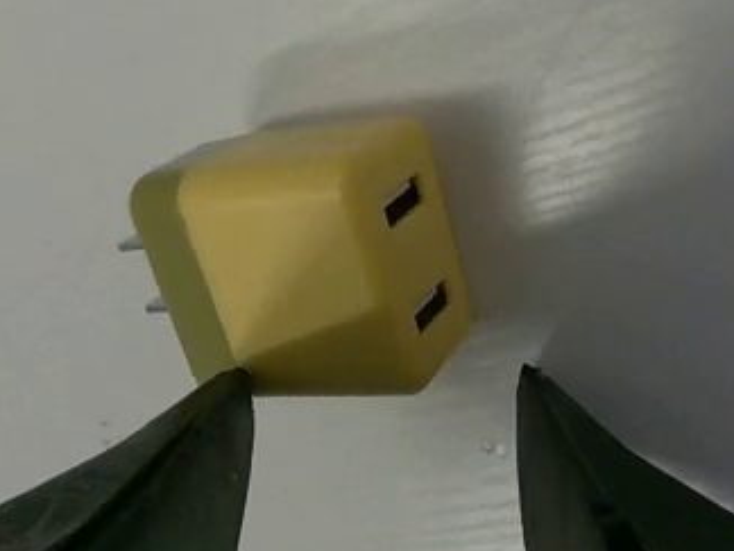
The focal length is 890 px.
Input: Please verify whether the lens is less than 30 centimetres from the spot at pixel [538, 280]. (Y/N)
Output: Y
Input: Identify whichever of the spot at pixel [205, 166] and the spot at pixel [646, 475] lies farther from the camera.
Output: spot at pixel [205, 166]
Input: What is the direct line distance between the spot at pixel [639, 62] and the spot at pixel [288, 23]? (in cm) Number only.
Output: 6.3
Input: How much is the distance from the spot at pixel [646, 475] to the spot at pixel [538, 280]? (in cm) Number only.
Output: 5.4
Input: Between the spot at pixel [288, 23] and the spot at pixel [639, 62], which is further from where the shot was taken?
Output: spot at pixel [288, 23]
